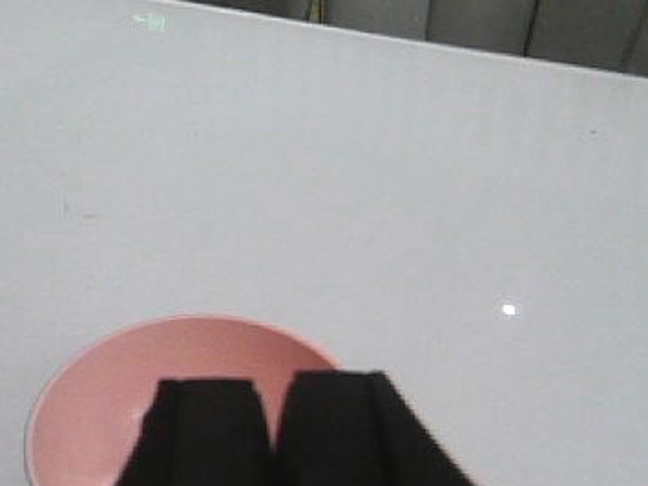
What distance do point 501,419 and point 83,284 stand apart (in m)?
0.239

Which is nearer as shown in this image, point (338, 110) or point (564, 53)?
point (338, 110)

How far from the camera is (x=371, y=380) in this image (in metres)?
0.110

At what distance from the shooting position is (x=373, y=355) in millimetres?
487

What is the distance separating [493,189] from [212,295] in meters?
0.235

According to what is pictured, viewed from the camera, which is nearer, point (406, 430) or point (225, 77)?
point (406, 430)

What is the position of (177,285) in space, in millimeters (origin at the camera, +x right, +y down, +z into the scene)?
(-85, 25, 520)

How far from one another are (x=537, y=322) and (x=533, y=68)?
0.376 metres

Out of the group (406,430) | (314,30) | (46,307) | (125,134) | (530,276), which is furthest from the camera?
(314,30)

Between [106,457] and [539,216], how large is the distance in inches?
14.00

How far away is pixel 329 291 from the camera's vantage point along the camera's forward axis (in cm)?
53.0

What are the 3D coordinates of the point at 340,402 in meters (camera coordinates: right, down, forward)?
(0.002, 0.018, 0.105)

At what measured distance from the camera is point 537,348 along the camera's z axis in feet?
1.663

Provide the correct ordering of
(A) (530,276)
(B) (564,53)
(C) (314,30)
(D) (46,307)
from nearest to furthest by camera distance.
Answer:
(D) (46,307) → (A) (530,276) → (C) (314,30) → (B) (564,53)

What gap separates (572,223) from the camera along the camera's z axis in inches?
24.24

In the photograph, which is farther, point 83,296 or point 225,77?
point 225,77

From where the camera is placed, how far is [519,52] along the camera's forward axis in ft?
3.655

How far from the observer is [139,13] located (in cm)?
87.0

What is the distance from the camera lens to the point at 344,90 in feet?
2.495

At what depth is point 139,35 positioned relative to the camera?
82.7 cm

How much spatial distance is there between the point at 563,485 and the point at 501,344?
3.78 inches

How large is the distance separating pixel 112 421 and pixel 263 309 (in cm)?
14.2

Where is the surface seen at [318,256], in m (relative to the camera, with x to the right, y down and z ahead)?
(-0.004, 0.008, 0.558)
